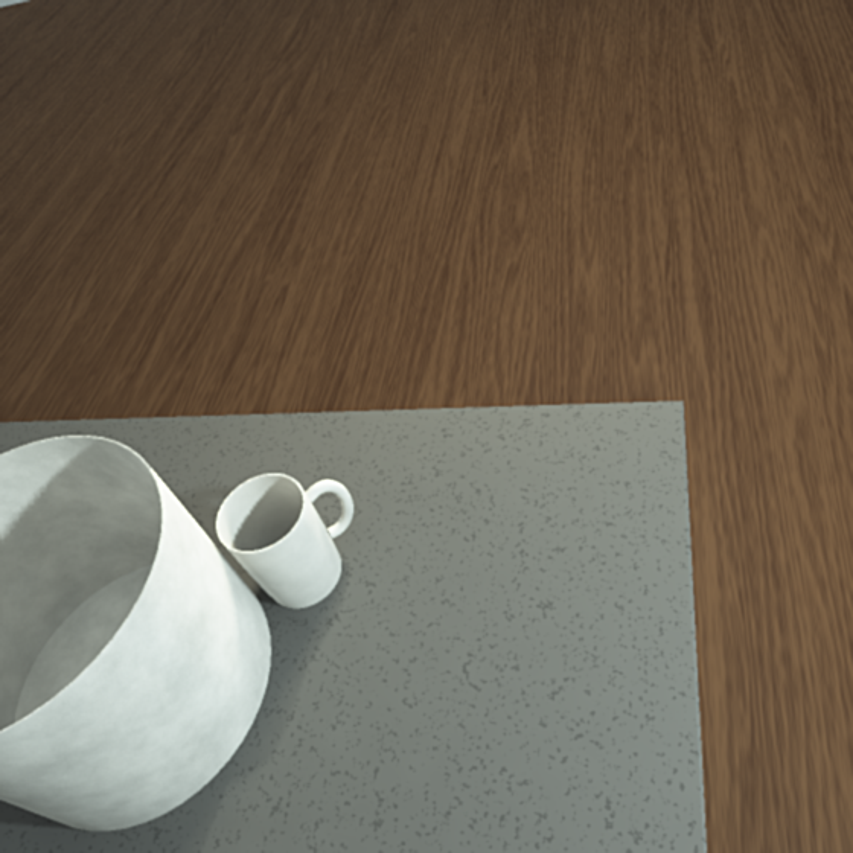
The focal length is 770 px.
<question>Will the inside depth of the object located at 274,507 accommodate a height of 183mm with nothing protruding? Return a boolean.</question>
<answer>False</answer>
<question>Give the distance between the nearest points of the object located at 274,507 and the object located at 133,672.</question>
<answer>7mm.</answer>
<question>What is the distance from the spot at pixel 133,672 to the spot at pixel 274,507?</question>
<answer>219mm.</answer>
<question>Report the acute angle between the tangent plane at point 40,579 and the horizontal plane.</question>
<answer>89 degrees.</answer>
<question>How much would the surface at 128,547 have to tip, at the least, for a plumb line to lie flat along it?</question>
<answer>1 degree.</answer>
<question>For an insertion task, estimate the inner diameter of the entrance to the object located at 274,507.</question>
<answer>74mm.</answer>
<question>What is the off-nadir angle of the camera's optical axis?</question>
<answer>42 degrees.</answer>
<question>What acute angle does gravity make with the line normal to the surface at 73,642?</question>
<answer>0 degrees.</answer>
